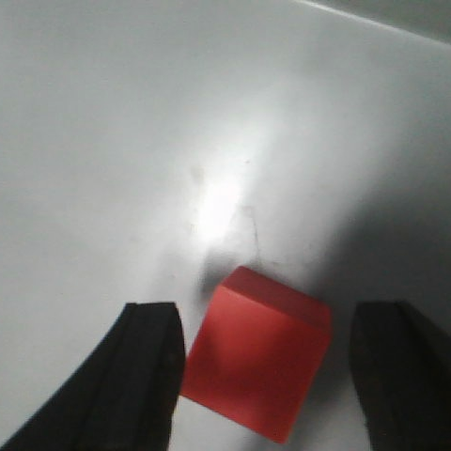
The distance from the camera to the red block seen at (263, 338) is 13.1 centimetres.
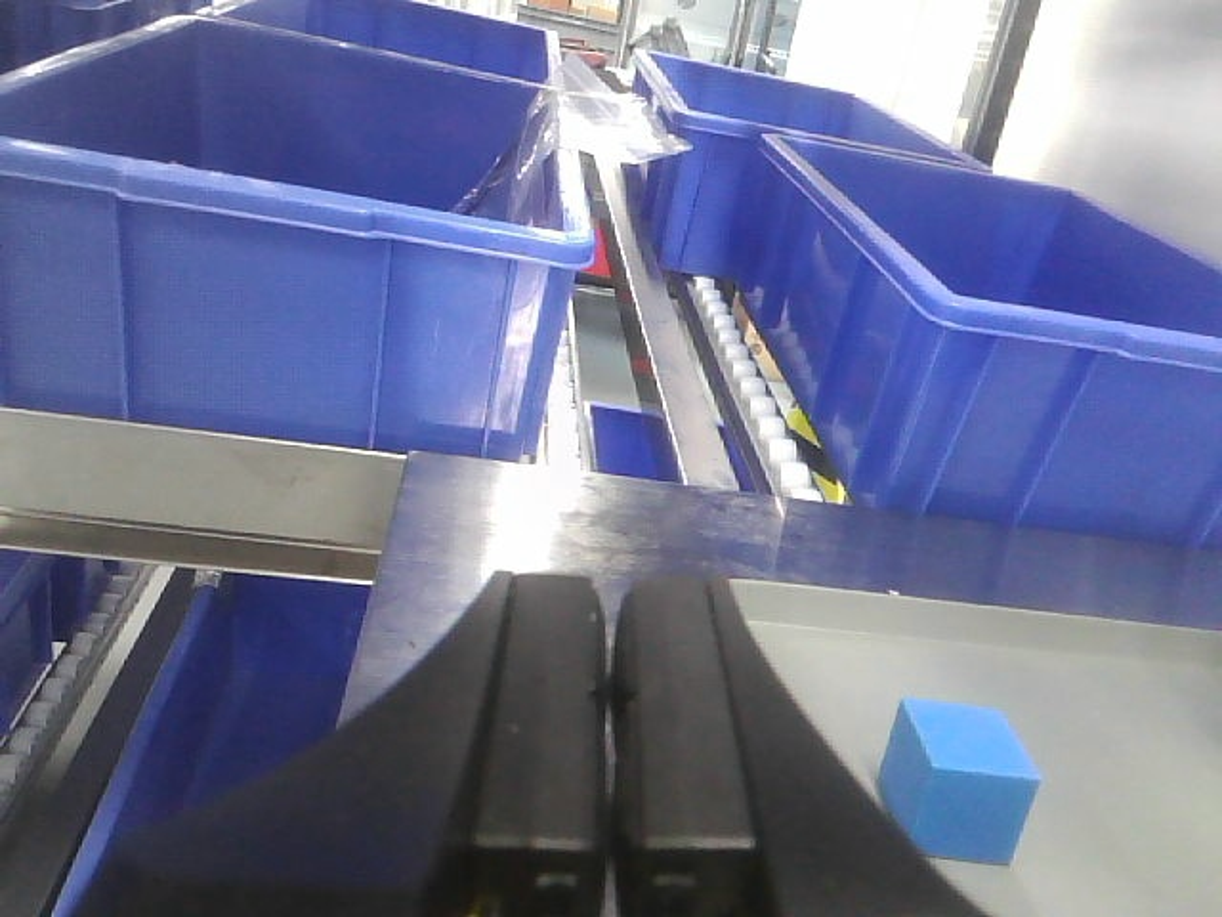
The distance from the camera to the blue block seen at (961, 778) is 29.2 centimetres.
